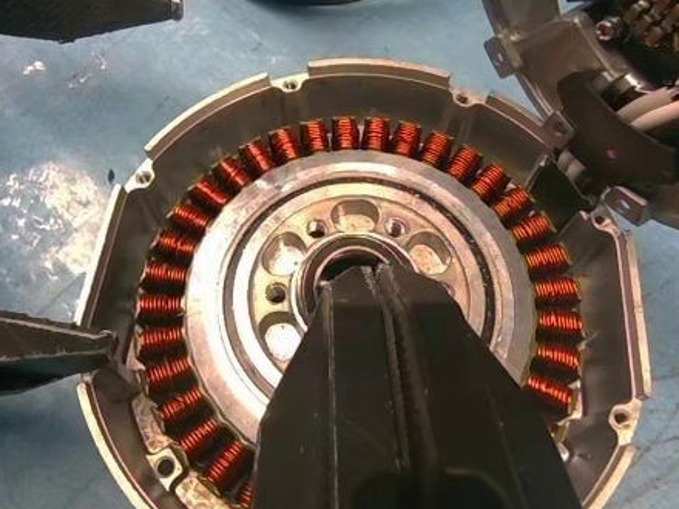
The distance from the camera to point (622,446) is 9.2 cm.
Comparing point (201,151) and point (664,67), the smaller distance from the camera belongs to point (664,67).
Point (590,404) lies at roughly 10.2 cm from the camera.
The distance from the camera to point (553,283) comes out to 10.8 cm.
From where the picture was taken, point (531,22) is about 10.5 cm away.
The distance separating point (590,404) and point (531,22) is roughly 6.5 cm.
As the crow flies, point (414,113) to point (622,446) is 6.7 cm.
